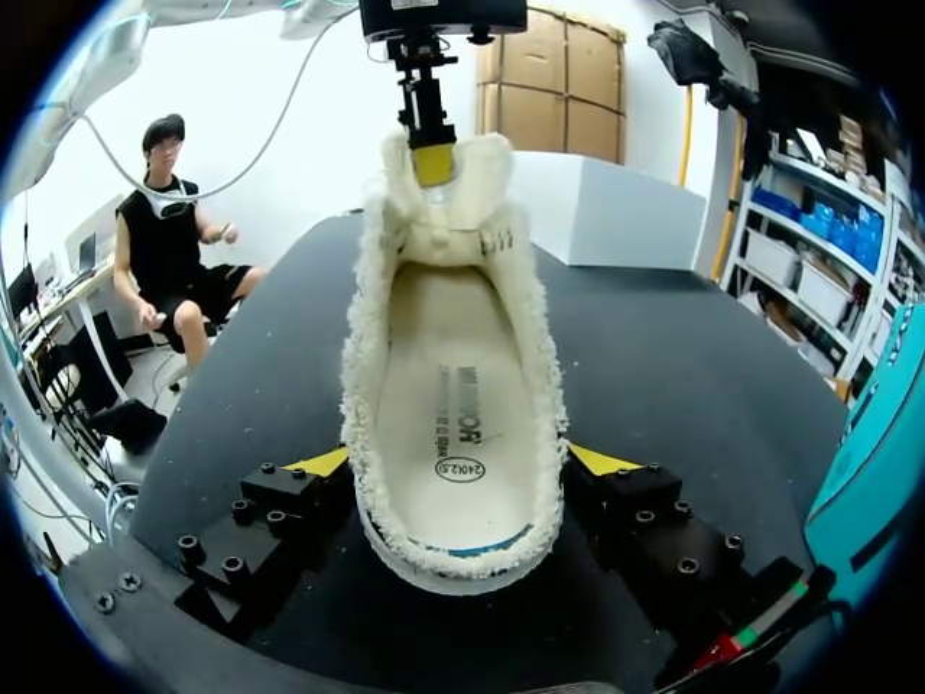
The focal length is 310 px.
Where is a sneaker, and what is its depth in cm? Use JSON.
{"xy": [454, 411], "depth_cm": 12.3}
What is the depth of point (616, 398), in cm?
17.2
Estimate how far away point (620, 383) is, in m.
0.18
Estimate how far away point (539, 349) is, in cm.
11.0
